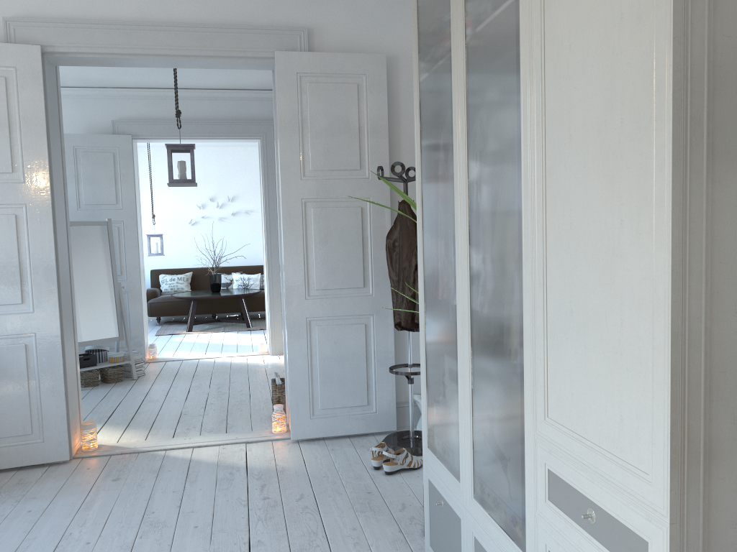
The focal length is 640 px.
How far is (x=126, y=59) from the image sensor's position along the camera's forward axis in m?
3.68

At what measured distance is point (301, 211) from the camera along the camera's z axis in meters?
3.82

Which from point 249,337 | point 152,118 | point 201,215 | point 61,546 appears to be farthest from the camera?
point 201,215

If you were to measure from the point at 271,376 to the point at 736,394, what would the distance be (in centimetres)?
506

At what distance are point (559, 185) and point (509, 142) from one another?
8.46 ft

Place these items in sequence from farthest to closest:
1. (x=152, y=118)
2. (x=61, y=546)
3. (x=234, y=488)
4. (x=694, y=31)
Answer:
(x=152, y=118) → (x=234, y=488) → (x=61, y=546) → (x=694, y=31)

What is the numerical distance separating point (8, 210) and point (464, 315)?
2796 mm

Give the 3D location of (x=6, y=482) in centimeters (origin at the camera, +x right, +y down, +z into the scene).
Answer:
(-194, 104, 341)

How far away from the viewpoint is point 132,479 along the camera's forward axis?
11.1 ft

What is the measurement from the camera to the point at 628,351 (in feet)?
3.65

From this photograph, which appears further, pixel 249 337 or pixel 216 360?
pixel 249 337

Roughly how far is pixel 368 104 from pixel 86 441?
264 cm

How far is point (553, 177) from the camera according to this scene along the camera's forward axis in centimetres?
135

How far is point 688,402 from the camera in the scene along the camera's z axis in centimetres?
101

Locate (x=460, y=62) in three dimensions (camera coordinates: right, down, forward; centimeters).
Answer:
(27, -65, 185)

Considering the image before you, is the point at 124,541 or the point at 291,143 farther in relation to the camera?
the point at 291,143

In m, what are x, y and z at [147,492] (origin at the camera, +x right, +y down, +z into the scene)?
(-1.11, 1.03, 3.21)

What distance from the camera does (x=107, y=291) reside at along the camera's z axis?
5.86 m

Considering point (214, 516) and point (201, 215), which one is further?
point (201, 215)

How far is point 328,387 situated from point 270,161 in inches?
139

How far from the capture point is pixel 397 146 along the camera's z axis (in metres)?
3.99

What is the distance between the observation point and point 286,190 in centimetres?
379

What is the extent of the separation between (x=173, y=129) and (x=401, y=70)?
11.2 ft
